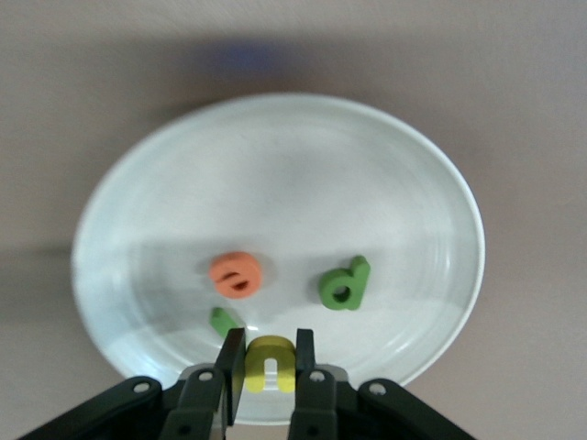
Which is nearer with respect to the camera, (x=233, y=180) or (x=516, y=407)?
(x=233, y=180)

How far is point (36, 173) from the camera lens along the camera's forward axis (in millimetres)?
163

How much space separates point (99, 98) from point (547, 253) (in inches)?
9.90

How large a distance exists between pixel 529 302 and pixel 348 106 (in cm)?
18.6

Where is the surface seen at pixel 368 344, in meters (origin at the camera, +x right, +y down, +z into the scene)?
(0.044, 0.075, 0.217)

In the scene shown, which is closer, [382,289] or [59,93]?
[59,93]

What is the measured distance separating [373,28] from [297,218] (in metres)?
0.091

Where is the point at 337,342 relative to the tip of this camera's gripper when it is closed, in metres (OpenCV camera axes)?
(0.036, 0.015, 0.054)

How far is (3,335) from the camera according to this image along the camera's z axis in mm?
205

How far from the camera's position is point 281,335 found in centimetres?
21.3

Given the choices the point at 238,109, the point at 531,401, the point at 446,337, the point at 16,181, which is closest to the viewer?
the point at 238,109

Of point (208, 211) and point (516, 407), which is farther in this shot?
point (516, 407)

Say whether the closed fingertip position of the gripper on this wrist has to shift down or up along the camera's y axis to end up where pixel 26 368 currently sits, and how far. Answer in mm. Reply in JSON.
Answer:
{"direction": "down", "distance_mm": 31}

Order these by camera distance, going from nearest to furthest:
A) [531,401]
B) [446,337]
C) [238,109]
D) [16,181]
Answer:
[238,109] → [16,181] → [446,337] → [531,401]

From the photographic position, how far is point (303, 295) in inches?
7.93

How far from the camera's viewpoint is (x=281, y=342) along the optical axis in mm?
151

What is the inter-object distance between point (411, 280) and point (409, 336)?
0.121ft

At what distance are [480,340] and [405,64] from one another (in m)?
0.189

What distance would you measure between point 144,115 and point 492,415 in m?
0.326

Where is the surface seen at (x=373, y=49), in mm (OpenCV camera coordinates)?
(33, -74, 150)

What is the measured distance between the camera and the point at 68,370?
22.2cm

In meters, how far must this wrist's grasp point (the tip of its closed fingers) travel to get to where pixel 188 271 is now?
0.061

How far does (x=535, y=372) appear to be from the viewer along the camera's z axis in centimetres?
26.0

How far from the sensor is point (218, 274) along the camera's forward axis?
0.183 m

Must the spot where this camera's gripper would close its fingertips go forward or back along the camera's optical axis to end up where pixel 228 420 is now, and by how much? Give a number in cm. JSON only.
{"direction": "back", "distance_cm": 3.8}

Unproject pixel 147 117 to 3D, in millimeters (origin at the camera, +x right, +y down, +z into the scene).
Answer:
(-66, -46, 156)

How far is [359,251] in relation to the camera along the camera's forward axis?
0.191 metres
